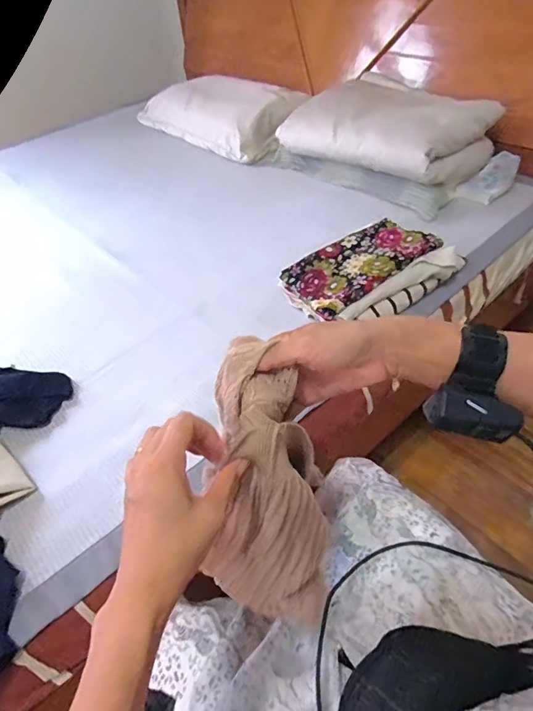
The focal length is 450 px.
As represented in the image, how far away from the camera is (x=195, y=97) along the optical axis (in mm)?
1528

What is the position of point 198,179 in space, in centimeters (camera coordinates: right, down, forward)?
(-21.6, -55.9, 141.2)

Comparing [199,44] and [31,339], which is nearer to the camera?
[31,339]

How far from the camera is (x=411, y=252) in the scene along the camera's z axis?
33.64 inches

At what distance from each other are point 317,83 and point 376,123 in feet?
2.533

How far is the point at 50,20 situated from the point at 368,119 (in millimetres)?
2062

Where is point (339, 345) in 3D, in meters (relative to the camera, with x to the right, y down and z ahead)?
(0.058, -0.008, 0.350)

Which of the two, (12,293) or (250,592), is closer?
(250,592)

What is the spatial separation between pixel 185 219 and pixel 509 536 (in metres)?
1.216

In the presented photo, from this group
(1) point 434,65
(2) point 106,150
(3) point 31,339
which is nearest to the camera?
(3) point 31,339

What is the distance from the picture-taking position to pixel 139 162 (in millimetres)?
1480

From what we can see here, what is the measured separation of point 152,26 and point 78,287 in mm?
1832

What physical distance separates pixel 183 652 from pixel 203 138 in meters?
1.442

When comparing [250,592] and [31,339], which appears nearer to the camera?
[250,592]

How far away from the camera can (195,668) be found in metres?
0.504

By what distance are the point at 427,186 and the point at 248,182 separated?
54.1 cm

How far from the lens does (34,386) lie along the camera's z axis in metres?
0.775

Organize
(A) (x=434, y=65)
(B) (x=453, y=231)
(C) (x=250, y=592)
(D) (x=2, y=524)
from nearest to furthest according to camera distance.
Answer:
(C) (x=250, y=592)
(D) (x=2, y=524)
(B) (x=453, y=231)
(A) (x=434, y=65)

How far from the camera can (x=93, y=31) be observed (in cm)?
226.4

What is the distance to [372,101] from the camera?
1200 millimetres

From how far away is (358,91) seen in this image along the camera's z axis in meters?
1.299

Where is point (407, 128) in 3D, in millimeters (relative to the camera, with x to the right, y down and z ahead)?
(333, -535, 1050)

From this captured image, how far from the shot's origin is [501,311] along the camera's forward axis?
5.159 ft
